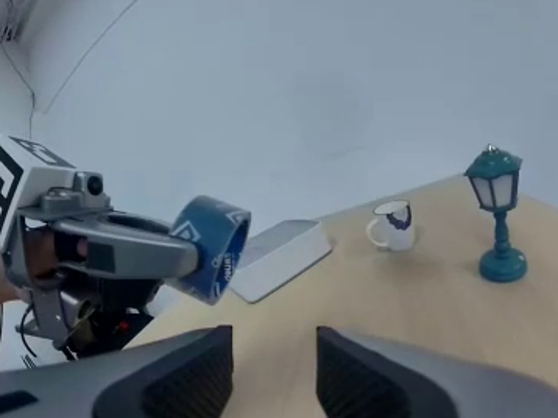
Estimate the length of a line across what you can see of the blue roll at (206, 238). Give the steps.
Actual span ≈ 7.7 cm
Opposite edges: (188, 294), (219, 201)
Span in the image = √((219 − 188)² + (294 − 201)²) = 98 px
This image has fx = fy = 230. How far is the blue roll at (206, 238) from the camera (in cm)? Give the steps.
Distance from the camera = focal length × actual span ÷ span in the image = 230 × 7.7 ÷ 98 = 18.1 cm
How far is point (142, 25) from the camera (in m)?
0.928
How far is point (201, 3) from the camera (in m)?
0.823
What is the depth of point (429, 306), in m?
0.293
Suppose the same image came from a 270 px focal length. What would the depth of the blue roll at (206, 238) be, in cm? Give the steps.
Distance from the camera = focal length × actual span ÷ span in the image = 270 × 7.7 ÷ 98 = 21.2 cm
